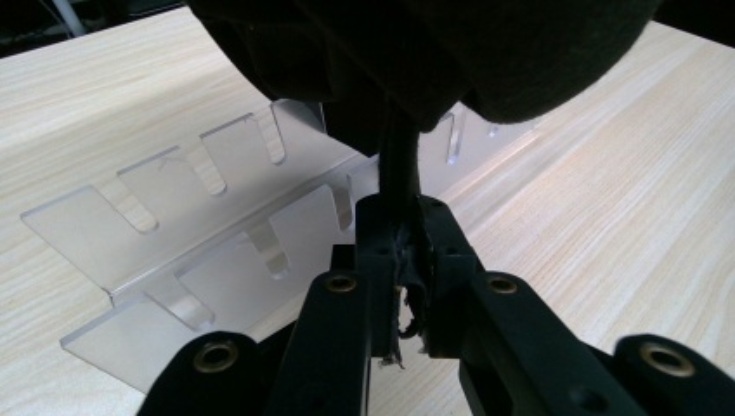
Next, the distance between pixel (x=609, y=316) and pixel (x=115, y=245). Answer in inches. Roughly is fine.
10
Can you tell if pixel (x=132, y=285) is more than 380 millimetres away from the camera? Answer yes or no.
No
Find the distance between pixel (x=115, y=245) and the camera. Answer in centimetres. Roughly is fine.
18
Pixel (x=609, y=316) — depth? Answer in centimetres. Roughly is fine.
20
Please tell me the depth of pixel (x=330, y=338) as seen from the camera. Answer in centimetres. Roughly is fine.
6
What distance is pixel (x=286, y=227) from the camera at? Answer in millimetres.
154
